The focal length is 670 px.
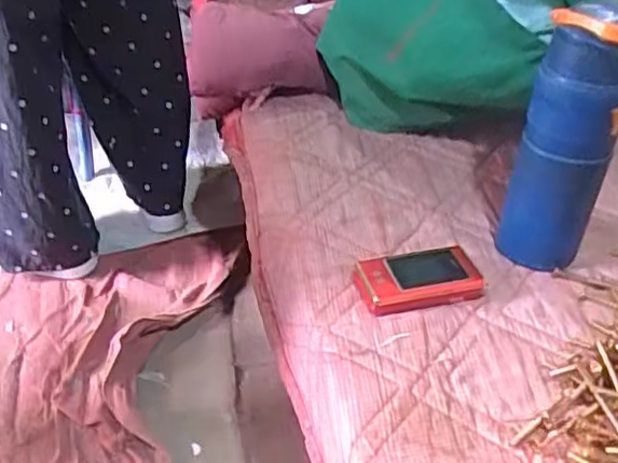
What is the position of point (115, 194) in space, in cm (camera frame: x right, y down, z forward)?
(-39.6, -7.6, 137.6)

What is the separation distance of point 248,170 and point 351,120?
0.523ft

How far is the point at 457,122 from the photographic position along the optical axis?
2.454 feet

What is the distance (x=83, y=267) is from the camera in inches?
47.89

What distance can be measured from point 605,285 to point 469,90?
0.780 ft

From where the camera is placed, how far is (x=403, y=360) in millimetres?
513

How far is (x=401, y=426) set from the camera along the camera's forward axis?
465 mm

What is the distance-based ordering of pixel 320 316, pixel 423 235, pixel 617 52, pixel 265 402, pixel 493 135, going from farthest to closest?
pixel 265 402 → pixel 493 135 → pixel 423 235 → pixel 320 316 → pixel 617 52

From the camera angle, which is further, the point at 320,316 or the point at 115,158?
the point at 115,158

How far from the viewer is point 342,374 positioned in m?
0.50

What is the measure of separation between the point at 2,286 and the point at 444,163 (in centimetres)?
85.8

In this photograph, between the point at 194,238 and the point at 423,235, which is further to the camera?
the point at 194,238

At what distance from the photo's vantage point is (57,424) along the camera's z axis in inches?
39.61

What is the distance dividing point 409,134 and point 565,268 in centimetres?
25.3

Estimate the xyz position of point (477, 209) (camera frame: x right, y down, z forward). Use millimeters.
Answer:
(171, -22, 687)

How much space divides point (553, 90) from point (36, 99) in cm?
78.5

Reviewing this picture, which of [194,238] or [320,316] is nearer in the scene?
[320,316]

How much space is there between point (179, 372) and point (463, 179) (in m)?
0.60

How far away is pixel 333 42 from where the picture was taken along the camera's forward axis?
0.81 metres

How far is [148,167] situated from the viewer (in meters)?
1.29

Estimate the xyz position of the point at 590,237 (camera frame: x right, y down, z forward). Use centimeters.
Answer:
(27.0, 0.6, 65.1)

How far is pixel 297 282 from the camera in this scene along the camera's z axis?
0.59 meters

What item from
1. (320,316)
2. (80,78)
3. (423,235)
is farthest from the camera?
(80,78)
